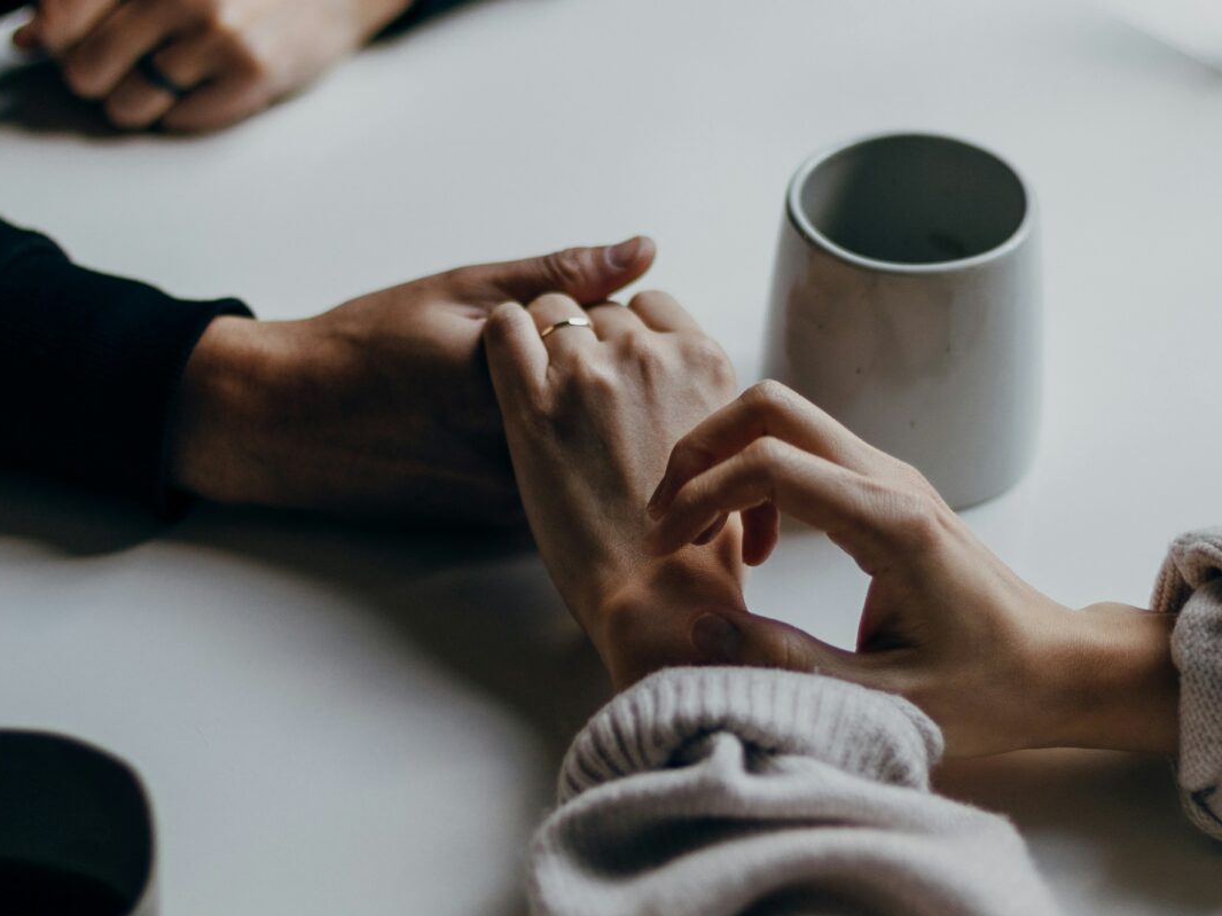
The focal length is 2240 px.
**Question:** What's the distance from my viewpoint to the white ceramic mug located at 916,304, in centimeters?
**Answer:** Roughly 62.5 centimetres.

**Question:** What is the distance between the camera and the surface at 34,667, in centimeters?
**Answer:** I'd say 61.9 centimetres.

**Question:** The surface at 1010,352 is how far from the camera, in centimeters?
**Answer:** It's about 64.6 centimetres away.

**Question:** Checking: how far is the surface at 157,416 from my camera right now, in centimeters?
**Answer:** Roughly 67.6 centimetres from the viewpoint.

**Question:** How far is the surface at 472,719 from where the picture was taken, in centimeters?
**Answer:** The surface at 472,719 sits about 60.4 centimetres away.

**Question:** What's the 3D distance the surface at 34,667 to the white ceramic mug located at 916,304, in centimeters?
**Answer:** It comes to 26.4 centimetres.

